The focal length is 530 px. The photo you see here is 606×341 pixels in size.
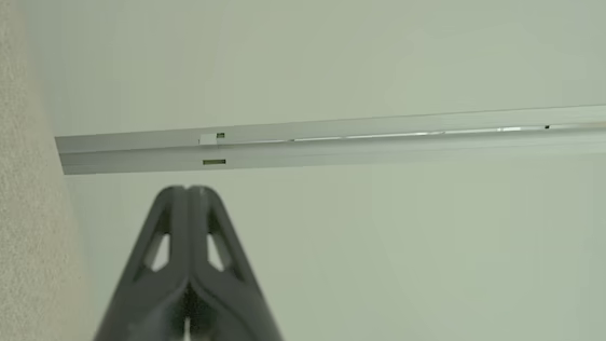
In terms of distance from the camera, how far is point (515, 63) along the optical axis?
754mm

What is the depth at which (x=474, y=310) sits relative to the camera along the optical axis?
38.86 inches

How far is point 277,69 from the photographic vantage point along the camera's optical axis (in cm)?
71.1

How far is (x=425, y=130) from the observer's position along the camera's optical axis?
0.794 m

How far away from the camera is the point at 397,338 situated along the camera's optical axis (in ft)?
3.310

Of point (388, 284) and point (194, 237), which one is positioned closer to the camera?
point (194, 237)

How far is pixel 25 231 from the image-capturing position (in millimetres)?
316

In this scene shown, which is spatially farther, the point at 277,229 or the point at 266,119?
the point at 277,229

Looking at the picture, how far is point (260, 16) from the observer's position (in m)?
0.669

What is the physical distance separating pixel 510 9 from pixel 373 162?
9.93 inches

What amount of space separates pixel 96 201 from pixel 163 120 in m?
0.187

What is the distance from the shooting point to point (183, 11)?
652mm

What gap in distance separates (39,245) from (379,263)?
0.652 metres

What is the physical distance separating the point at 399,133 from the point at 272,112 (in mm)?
180

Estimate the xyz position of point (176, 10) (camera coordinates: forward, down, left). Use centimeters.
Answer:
(65.0, -20.4, 15.4)

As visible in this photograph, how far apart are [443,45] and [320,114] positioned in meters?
0.171

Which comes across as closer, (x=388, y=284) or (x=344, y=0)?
(x=344, y=0)

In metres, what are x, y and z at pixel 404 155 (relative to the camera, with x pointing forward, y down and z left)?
(0.807, -0.022, -0.141)

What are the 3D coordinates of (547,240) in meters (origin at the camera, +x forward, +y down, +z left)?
(0.917, 0.106, -0.366)

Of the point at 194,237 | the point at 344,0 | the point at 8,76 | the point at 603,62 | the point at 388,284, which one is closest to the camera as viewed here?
the point at 194,237

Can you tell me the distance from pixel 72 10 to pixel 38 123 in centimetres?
33.3

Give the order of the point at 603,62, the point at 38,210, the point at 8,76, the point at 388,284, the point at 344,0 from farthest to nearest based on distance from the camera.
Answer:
the point at 388,284, the point at 603,62, the point at 344,0, the point at 38,210, the point at 8,76

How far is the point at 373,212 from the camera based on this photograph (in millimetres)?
855
